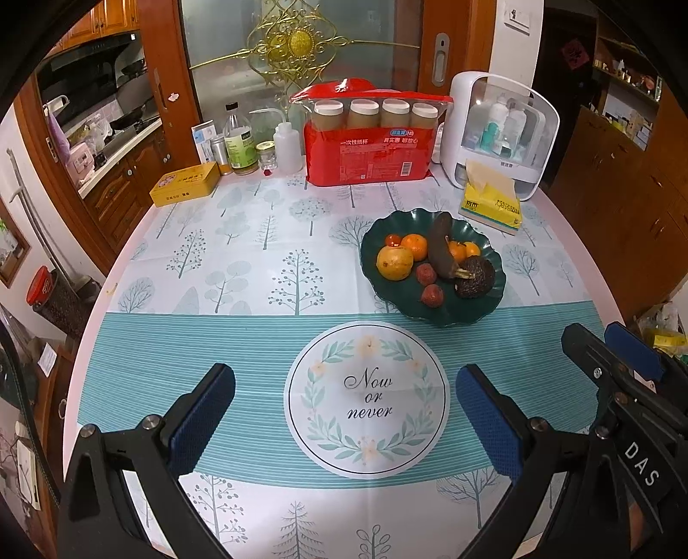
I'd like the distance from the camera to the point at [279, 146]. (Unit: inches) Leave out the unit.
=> 21.3
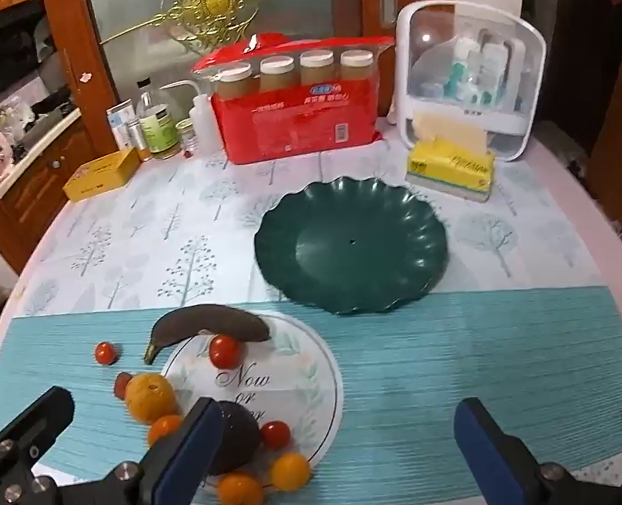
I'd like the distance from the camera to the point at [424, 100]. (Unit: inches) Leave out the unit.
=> 20.0
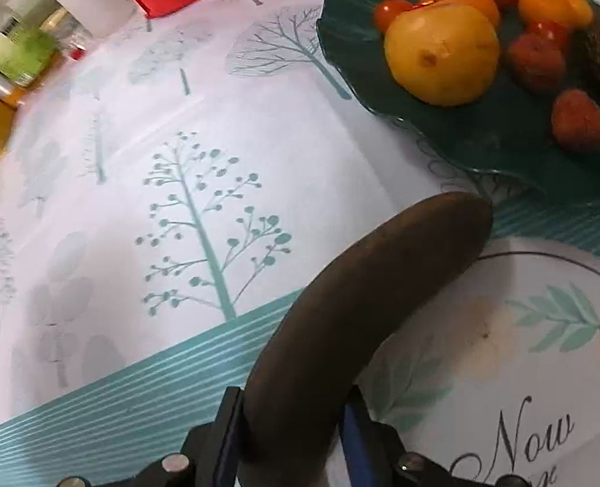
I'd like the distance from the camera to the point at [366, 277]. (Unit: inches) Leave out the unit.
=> 4.0
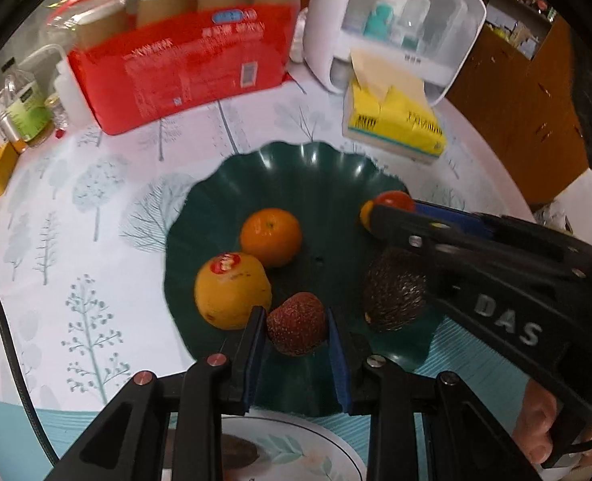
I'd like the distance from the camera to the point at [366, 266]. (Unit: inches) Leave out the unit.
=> 8.2
